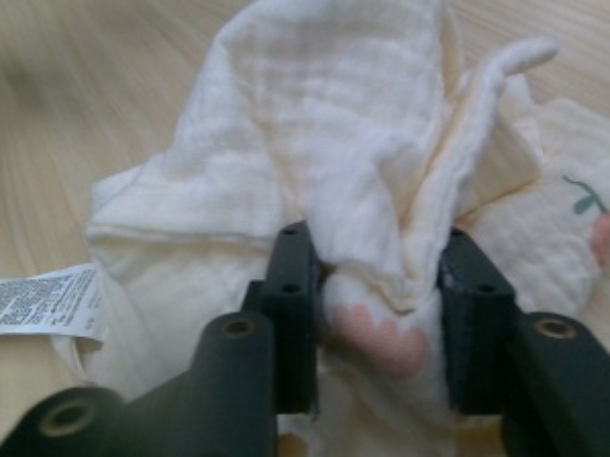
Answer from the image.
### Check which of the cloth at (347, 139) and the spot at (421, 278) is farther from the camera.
the cloth at (347, 139)

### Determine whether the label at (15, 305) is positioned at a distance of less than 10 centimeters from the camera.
no

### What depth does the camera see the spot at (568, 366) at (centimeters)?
5.8 centimeters

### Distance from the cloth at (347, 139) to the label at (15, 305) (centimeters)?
15.0 centimeters

